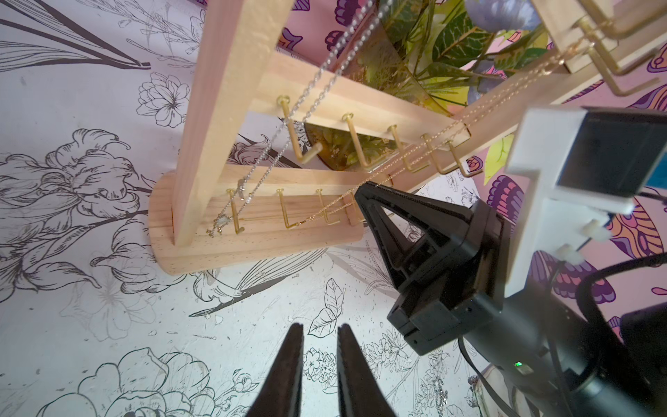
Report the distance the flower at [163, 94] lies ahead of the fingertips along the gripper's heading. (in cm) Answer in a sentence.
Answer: Along the gripper's pointing direction, the flower at [163, 94] lies ahead of the fingertips by 21.4 centimetres.
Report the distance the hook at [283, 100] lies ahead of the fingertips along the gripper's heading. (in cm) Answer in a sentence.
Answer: Along the gripper's pointing direction, the hook at [283, 100] lies ahead of the fingertips by 4.9 centimetres.
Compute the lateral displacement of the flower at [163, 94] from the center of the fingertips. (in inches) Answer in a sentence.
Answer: I need to move sideways to line up with the flower at [163, 94], and the move is 6.8 inches to the left.
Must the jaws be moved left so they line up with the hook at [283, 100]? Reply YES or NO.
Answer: YES.
